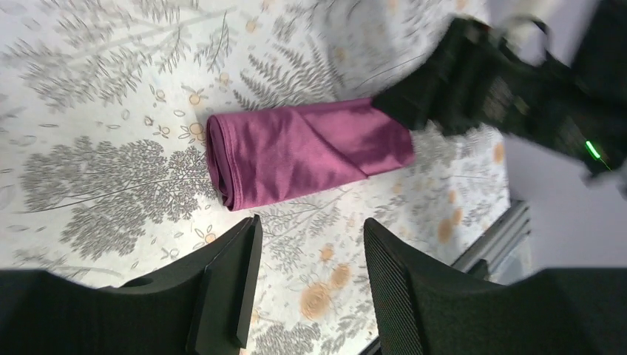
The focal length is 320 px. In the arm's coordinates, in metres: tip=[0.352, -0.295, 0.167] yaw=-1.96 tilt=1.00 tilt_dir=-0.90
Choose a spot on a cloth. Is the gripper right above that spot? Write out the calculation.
Cloth: pixel (288, 151)
Where the gripper would land: (201, 195)
Gap right in the picture ≈ 0.077 m
Gap up in the picture ≈ 0.039 m
Picture right, in the arm's axes = (cos(yaw), sin(yaw)) = (cos(-1.96), sin(-1.96)) = (-0.379, -0.925)
Picture up, in the arm's axes = (-sin(yaw), cos(yaw)) = (0.925, -0.379)
Move = gap right * picture right + gap up * picture up = 0.077 * (-0.379, -0.925) + 0.039 * (0.925, -0.379) = (0.007, -0.086) m
New position = tip + move = (0.352, -0.295) + (0.007, -0.086) = (0.359, -0.381) m
Distance to move = sqrt(0.007^2 + (-0.086)^2) = 0.086 m
Lined up (within 0.02 m)? 0.086 >= 0.02, so no
